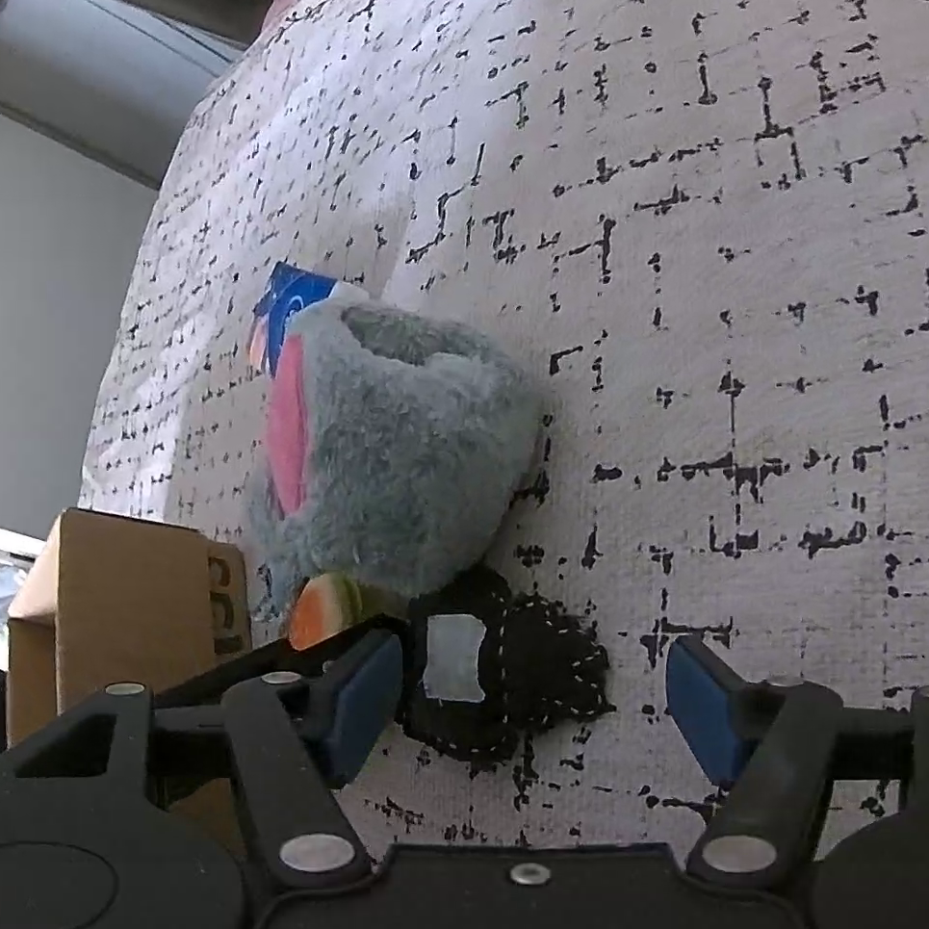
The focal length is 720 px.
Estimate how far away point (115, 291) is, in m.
1.463
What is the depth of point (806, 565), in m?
0.162
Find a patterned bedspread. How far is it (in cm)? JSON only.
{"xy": [864, 196], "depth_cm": 17.3}
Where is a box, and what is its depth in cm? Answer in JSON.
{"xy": [116, 601], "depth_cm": 26.9}
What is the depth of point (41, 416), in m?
1.292
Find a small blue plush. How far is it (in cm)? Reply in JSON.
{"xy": [399, 444], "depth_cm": 17.4}
